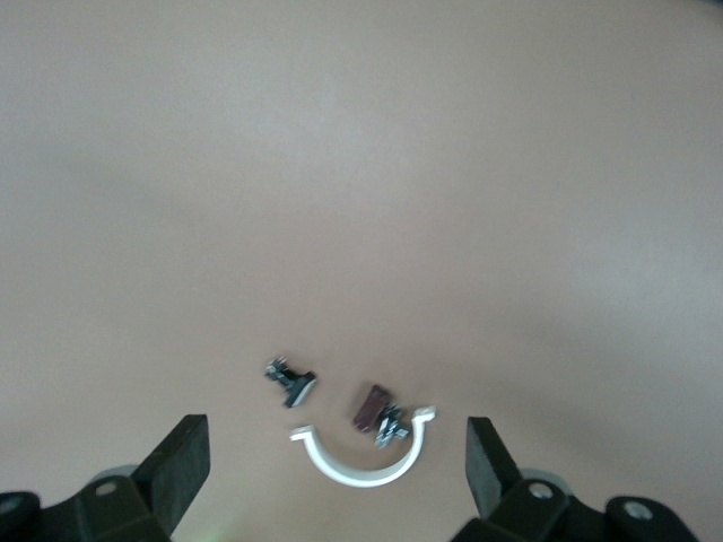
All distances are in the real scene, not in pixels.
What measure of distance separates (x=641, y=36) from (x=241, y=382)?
0.669m

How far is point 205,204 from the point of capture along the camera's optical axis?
1.968ft

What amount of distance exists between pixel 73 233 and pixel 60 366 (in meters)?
0.209

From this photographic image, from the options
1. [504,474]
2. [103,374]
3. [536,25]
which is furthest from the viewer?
[103,374]

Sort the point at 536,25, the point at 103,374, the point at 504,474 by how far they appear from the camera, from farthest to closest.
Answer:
the point at 103,374, the point at 536,25, the point at 504,474

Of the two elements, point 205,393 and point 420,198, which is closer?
point 420,198

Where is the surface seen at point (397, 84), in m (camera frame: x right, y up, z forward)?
(0.040, 0.239, 0.545)

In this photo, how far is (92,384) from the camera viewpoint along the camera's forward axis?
663 millimetres

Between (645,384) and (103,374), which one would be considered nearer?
(645,384)

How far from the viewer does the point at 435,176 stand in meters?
0.554

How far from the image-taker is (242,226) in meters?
0.597

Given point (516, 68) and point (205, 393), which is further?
point (205, 393)

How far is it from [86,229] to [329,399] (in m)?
0.427

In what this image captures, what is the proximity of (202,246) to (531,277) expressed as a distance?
442 millimetres

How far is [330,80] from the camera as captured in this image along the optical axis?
555 mm

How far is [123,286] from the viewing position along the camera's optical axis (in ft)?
2.077

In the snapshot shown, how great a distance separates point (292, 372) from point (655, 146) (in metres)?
0.540

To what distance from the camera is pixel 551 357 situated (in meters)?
0.564

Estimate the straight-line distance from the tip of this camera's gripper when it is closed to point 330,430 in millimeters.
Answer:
484

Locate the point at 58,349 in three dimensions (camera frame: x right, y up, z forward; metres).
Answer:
(-0.468, -0.112, 0.662)

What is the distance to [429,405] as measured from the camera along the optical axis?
1.952 feet

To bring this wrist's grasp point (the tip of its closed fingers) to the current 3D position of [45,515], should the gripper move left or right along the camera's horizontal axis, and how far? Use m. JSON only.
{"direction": "left", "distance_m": 0.064}

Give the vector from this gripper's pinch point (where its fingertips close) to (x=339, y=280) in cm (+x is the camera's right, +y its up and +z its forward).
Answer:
(-2.4, 5.6, 42.5)

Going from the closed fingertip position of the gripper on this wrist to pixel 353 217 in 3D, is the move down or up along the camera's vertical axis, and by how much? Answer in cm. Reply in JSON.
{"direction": "up", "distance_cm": 13.9}

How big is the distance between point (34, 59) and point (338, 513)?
77.2 cm

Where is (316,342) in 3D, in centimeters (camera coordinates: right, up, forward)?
(-6.7, -9.2, 60.5)

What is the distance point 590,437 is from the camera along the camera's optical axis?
1.876 feet
